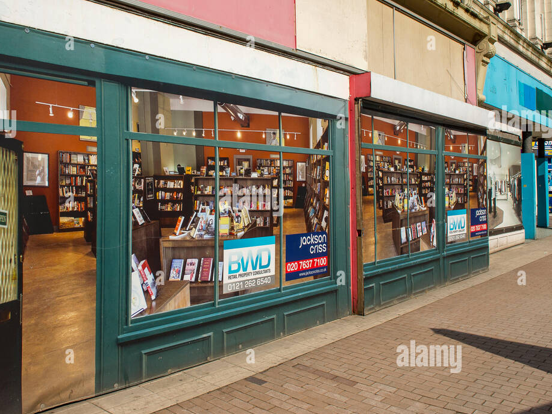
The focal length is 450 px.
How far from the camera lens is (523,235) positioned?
1745cm

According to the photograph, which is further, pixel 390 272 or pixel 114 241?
pixel 390 272

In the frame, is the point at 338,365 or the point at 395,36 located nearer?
the point at 338,365

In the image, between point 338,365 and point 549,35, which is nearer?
point 338,365

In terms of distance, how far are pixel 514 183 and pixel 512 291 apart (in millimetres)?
8398

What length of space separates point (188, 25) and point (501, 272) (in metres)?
10.00

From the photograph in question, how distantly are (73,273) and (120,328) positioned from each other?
75 cm

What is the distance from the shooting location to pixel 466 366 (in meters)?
5.23

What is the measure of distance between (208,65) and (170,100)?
70 centimetres

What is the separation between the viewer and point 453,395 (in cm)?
443

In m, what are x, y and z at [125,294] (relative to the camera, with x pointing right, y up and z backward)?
(-1.58, -0.92, -4.60)

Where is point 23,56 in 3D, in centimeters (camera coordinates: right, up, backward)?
(-224, 132, -393)

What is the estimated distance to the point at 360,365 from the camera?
525 centimetres

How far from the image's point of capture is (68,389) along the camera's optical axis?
4143 mm

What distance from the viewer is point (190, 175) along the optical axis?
5.29m

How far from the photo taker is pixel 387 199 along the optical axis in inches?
347

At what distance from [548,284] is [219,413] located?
8862 mm

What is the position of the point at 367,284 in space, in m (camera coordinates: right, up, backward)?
(1.55, -1.34, -7.75)

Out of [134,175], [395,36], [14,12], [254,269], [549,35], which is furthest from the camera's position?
[549,35]

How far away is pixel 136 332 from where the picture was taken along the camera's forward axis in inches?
182

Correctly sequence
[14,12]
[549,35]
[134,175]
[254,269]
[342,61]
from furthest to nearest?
[549,35], [342,61], [254,269], [134,175], [14,12]

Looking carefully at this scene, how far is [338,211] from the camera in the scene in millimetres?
7421

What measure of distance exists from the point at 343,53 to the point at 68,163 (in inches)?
199
